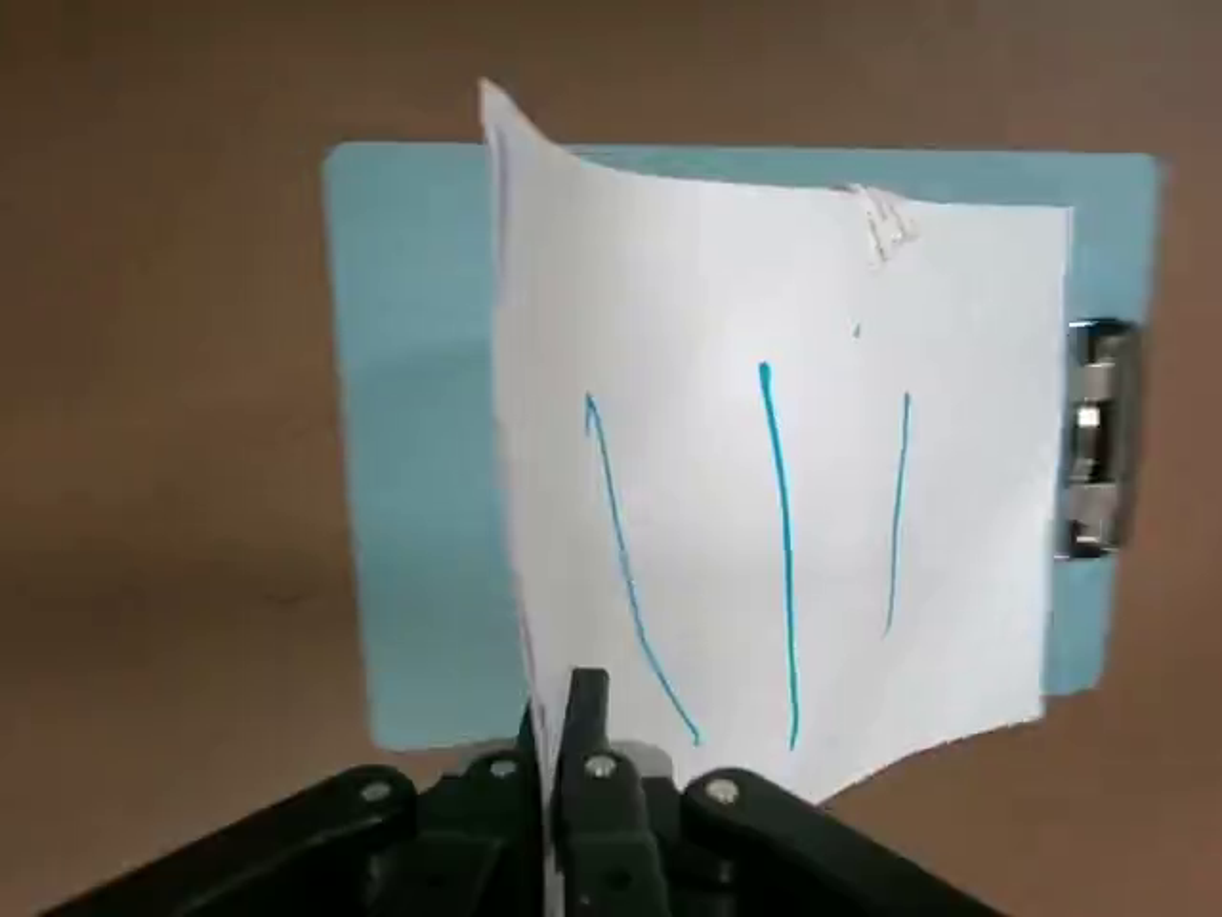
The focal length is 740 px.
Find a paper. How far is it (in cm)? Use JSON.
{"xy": [778, 415], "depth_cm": 27.3}
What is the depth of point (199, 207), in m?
0.243
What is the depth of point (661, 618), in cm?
28.4
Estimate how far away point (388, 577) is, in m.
0.276
